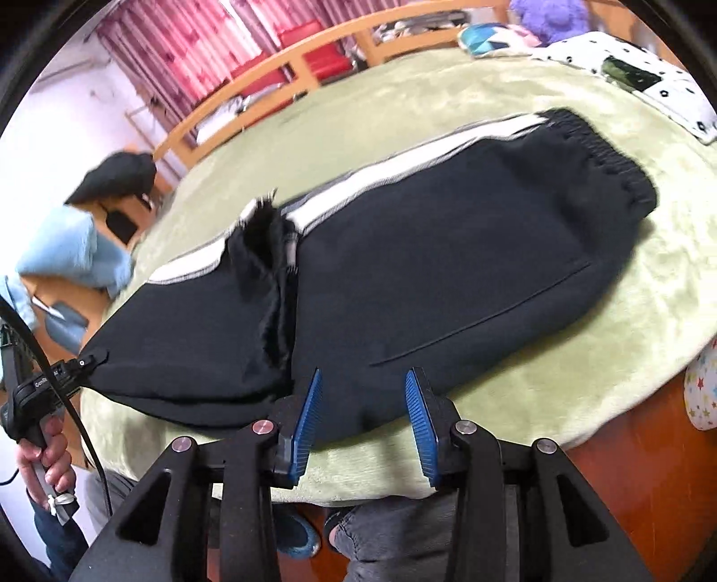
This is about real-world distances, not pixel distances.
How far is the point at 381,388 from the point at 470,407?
0.058 m

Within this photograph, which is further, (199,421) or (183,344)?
(183,344)

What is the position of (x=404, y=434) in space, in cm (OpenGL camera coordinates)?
(2.7, -8.4, -16.4)

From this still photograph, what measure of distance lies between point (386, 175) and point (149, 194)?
132.6 cm

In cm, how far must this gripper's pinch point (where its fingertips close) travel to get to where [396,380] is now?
3.8

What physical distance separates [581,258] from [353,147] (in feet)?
1.305

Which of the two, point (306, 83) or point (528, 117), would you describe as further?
point (306, 83)

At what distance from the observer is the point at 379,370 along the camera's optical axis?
16.8 cm

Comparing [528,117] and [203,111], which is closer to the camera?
[528,117]

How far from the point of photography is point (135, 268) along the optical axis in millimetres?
706

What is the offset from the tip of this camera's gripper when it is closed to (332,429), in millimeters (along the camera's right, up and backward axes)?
(-21, -46, -40)

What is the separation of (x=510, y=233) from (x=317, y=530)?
58.5 cm

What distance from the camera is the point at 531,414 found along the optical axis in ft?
0.442

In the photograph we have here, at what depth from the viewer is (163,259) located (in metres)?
0.564

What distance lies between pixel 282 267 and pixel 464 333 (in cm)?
16.7

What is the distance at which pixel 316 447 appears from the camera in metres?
0.181

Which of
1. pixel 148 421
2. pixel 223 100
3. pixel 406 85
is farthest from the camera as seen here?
pixel 223 100

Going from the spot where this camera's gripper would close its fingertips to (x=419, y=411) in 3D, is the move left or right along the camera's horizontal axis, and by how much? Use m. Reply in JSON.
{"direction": "right", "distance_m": 0.019}

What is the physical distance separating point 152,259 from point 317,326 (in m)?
0.733

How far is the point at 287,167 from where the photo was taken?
48.8cm

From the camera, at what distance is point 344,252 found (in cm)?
22.8

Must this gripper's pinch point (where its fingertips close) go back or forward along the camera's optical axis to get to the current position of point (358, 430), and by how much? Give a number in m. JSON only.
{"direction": "forward", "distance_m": 0.037}

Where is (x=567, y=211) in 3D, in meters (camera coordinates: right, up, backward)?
(0.145, 0.067, -0.149)

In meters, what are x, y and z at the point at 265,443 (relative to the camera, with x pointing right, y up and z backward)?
(-0.029, -0.041, -0.070)

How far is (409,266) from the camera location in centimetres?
19.5

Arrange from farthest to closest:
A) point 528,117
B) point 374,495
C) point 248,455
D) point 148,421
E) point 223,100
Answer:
1. point 223,100
2. point 148,421
3. point 528,117
4. point 374,495
5. point 248,455

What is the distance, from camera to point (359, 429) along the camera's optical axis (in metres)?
0.166
